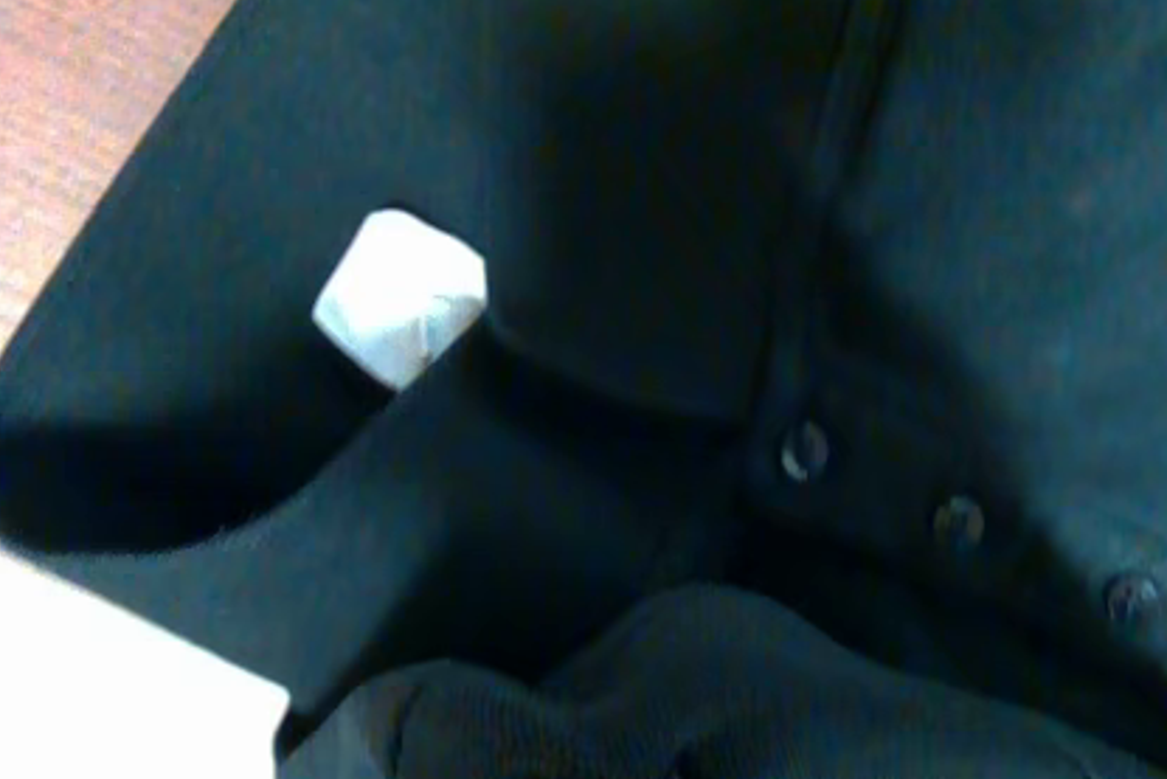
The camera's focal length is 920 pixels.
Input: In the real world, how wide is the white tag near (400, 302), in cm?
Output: It measures about 2.5 cm.
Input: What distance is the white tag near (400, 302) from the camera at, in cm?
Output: About 17.4 cm.
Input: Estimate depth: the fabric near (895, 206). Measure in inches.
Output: The depth is 7.0 in.
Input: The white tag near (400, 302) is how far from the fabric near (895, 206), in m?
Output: I'd say 0.098 m.
